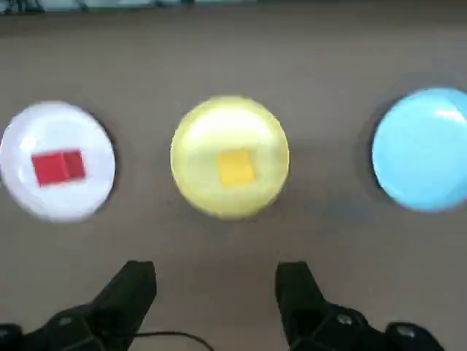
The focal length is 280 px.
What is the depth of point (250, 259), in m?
0.478
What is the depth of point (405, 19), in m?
0.418
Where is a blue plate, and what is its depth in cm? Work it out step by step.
Location: (419, 151)
Opposite edges: (419, 91), (419, 210)
Apparent size = 210 - 91 = 119 px
Actual size ≈ 18.6 cm
Distance = focal length × actual size / apparent size = 280 × 18.6 / 119 = 43.8 cm
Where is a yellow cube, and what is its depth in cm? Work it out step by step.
Location: (234, 164)
Opposite edges: (232, 150), (238, 185)
Apparent size = √((238 - 232)² + (185 - 150)²) = 36 px
Actual size ≈ 5.5 cm
Distance = focal length × actual size / apparent size = 280 × 5.5 / 36 = 42.8 cm
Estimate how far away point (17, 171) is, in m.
0.451
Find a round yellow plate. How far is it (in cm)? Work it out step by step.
Location: (229, 150)
Opposite edges: (229, 96), (229, 218)
Apparent size = 218 - 96 = 122 px
Actual size ≈ 19.3 cm
Distance = focal length × actual size / apparent size = 280 × 19.3 / 122 = 44.3 cm
